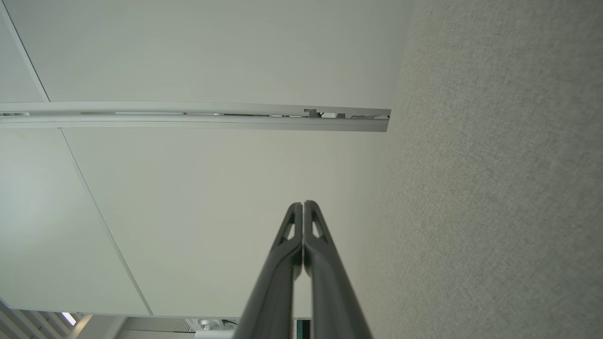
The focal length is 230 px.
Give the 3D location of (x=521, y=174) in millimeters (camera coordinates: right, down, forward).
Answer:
(137, 4, 136)

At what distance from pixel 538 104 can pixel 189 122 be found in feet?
2.181

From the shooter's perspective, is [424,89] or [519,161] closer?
[519,161]

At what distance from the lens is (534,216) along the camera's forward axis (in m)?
0.127

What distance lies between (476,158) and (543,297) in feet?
0.316

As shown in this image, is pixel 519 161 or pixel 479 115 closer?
pixel 519 161

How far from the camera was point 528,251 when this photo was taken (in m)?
0.129

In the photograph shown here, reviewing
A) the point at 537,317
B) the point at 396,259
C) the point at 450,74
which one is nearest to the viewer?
the point at 537,317

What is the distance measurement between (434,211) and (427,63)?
0.172m

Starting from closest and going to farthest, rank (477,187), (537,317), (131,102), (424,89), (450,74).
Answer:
(537,317), (477,187), (450,74), (424,89), (131,102)

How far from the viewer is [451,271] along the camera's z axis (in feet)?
0.644

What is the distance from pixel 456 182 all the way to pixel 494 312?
9.8 centimetres

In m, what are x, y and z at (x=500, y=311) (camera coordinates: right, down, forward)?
(0.134, 0.095, 0.145)

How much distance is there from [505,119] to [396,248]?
22.4 cm

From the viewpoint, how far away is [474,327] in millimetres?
167

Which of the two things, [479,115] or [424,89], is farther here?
[424,89]

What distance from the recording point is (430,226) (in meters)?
0.234

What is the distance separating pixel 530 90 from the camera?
0.132 meters

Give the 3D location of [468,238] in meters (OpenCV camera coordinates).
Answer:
(0.134, 0.056, 0.179)

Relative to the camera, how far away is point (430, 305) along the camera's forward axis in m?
0.226

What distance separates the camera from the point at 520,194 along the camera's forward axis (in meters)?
0.136

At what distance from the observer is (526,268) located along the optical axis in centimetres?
12.9

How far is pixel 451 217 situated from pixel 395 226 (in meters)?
0.136
